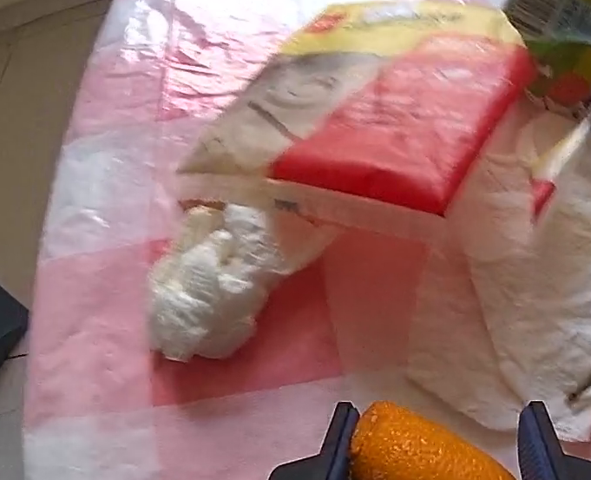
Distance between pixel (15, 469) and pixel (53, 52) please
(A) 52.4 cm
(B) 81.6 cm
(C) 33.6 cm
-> B
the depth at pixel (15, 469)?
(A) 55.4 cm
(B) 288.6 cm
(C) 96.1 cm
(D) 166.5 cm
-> A
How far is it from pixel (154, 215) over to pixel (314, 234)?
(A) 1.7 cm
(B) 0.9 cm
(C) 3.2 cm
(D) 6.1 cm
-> D
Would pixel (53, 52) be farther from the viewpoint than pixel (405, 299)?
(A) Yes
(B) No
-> A
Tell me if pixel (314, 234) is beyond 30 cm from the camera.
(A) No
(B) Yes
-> A
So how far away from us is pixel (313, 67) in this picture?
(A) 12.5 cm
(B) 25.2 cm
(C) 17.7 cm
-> C
